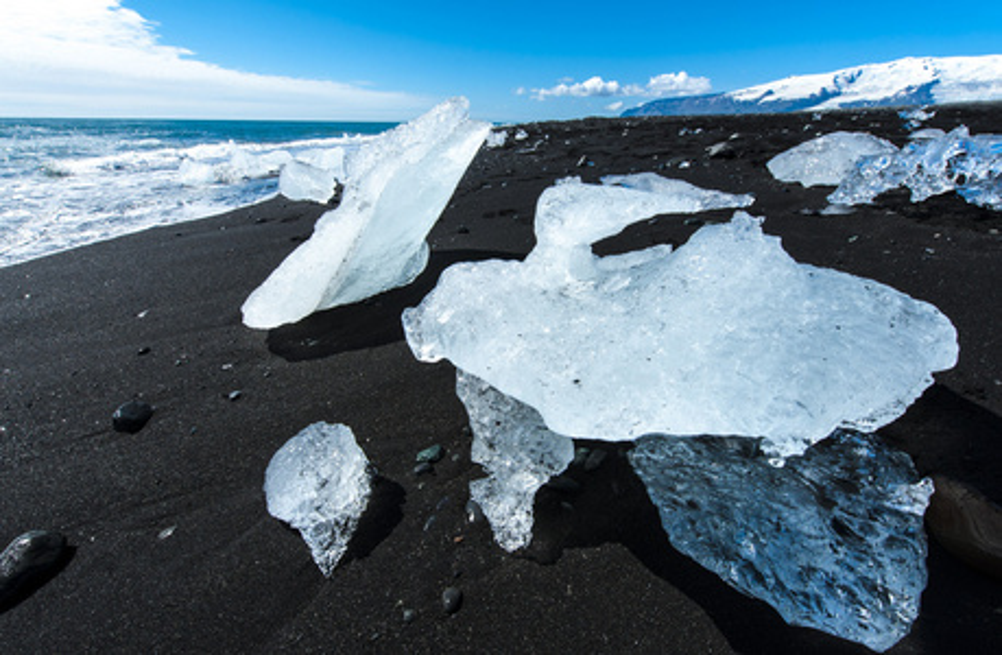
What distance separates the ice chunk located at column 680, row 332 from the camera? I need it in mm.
841

